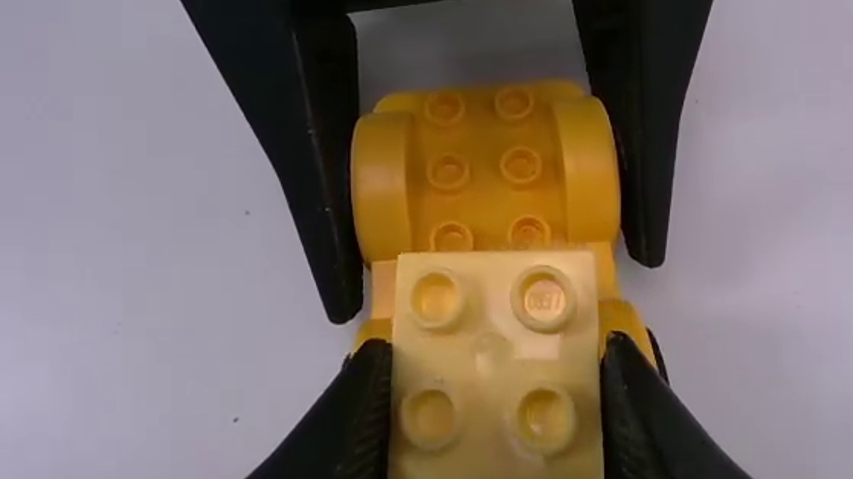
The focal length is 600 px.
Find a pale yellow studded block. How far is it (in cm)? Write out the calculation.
Position in the image: (496, 334)
Endpoints: (394, 379), (597, 379)
Apparent span = 597 − 394 = 203 px
True span ≈ 2.9 cm
Depth = focal length × true span ÷ apparent span = 600 × 2.9 ÷ 203 = 8.6 cm
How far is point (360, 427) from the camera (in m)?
0.070
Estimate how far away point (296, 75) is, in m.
0.103
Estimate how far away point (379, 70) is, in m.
0.171
